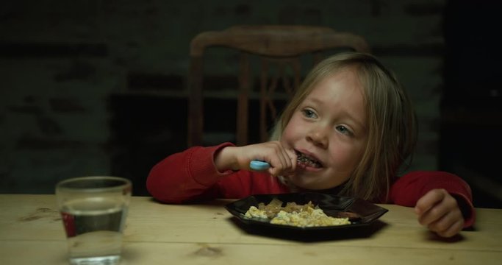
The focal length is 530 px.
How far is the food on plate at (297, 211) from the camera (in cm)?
92.6
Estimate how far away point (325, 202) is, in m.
1.013
